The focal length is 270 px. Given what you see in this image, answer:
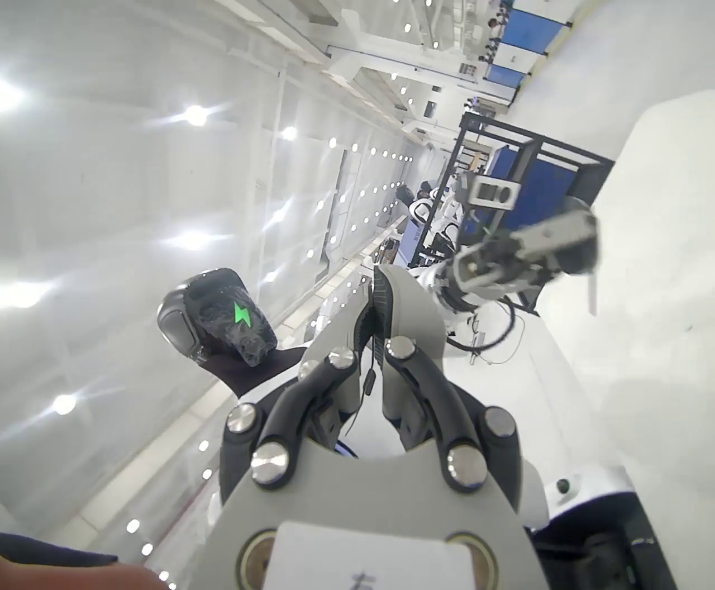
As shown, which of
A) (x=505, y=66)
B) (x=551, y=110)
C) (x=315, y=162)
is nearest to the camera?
(x=551, y=110)

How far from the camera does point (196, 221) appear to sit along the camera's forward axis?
15.623ft

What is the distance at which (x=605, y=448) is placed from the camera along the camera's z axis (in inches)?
45.60

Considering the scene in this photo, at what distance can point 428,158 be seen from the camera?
25.332 feet

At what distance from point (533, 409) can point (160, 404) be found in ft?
21.49

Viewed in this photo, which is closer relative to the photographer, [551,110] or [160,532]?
[551,110]

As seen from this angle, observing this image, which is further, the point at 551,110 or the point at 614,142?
the point at 551,110

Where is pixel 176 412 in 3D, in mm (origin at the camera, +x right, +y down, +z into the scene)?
(-4232, 2809, 5435)

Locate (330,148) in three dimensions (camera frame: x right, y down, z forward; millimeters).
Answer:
(-1030, -3505, 6872)

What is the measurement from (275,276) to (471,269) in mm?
6926

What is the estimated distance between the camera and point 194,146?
4.28m

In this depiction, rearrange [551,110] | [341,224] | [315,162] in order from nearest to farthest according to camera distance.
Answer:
[551,110], [315,162], [341,224]

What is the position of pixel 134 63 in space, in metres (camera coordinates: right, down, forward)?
(-3.254, -2.989, 3.197)

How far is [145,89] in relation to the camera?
3434 millimetres

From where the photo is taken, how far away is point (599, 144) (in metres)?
1.93

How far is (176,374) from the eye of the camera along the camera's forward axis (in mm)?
5240

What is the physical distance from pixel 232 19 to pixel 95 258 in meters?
4.42

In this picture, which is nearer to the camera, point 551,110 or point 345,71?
point 551,110

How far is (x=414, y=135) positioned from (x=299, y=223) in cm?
432.7

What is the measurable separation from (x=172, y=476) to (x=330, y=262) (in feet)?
20.58

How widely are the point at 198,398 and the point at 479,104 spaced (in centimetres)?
949.2

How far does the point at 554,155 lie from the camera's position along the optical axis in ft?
4.66

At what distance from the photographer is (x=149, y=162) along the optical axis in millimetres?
3837
